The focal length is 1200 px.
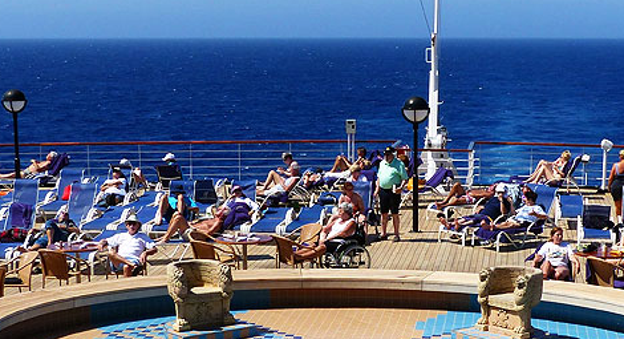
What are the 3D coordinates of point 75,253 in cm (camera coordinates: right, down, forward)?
(-228, 81, 1171)

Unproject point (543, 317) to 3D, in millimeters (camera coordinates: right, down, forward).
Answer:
(1982, 1259, 10144)

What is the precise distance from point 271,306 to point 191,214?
383 centimetres

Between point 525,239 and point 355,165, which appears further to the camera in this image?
point 355,165

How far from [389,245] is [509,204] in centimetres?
147

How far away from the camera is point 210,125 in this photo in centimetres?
7501

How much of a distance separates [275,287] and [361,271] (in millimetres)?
797

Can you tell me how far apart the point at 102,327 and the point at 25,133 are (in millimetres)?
66608

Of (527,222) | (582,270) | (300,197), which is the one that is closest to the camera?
(582,270)

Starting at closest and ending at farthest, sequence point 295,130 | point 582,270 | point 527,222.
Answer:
point 582,270 → point 527,222 → point 295,130

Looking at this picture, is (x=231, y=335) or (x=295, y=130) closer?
(x=231, y=335)

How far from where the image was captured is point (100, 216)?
14.8m

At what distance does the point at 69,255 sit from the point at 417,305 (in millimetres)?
3569

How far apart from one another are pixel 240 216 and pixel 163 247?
3.13 ft

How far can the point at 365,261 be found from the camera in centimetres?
1244

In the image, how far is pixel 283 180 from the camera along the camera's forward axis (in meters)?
17.0

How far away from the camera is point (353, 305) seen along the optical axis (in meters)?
10.6

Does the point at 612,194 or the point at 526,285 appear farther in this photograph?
the point at 612,194

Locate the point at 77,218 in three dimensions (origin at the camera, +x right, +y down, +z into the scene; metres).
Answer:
(-2.84, 0.60, 14.77)

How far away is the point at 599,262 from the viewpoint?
10563 mm

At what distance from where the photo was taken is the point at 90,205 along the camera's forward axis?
14959 millimetres

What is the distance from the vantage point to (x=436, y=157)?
18.9m

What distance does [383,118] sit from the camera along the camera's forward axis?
73.3 metres
